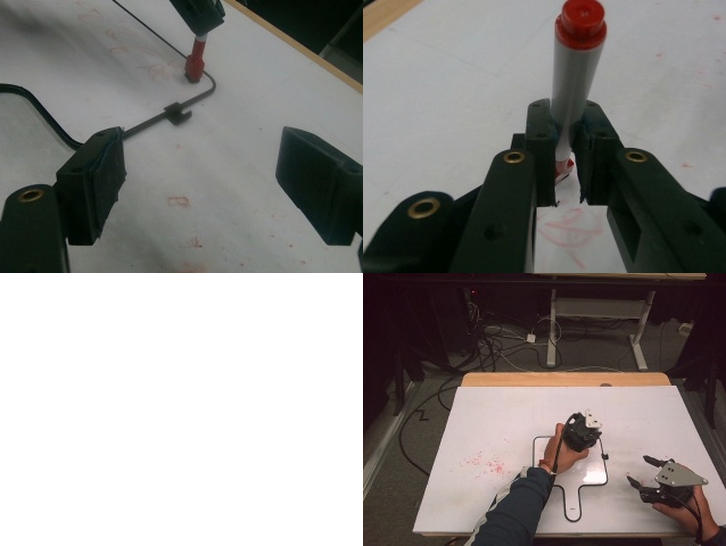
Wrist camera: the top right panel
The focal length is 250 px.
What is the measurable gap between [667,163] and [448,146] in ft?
0.50

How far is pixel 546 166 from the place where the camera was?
3.32 inches

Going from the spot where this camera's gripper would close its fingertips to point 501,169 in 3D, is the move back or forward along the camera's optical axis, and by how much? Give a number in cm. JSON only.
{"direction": "back", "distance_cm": 3.5}

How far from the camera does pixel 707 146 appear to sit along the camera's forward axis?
16.1cm

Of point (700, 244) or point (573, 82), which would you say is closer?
point (700, 244)

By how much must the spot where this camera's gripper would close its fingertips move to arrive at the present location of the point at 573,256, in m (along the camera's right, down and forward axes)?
(0.009, 0.069, 0.025)

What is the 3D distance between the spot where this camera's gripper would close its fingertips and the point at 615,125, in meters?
0.08

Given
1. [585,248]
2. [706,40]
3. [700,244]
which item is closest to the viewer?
[700,244]

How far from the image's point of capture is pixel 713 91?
0.18 m

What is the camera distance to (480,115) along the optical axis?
7.56 inches

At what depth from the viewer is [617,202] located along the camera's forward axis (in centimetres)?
8.1

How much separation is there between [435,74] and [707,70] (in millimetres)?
228

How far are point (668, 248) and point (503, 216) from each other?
1.40 inches

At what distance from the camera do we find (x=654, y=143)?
165mm

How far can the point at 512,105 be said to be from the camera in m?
0.19

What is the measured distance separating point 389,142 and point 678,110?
217mm

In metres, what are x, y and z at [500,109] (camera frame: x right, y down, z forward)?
(-0.034, -0.021, 0.193)

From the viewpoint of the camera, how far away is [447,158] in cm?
17.5

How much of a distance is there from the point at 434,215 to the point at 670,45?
0.747 feet

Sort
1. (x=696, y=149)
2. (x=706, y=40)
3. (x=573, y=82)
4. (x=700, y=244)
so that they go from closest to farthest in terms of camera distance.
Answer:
(x=700, y=244) < (x=573, y=82) < (x=696, y=149) < (x=706, y=40)

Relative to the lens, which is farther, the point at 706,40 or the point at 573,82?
the point at 706,40

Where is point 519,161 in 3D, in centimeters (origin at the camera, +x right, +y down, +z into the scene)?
(-0.7, 0.8, 7.6)

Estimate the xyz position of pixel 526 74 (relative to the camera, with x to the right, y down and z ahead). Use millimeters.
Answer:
(-16, -53, 210)

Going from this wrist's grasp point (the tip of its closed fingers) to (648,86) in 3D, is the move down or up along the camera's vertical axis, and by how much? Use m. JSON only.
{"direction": "up", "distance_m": 0.035}

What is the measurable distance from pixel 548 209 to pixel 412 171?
0.328 ft

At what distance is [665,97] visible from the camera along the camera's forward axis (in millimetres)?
184

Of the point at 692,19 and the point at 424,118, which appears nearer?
the point at 424,118
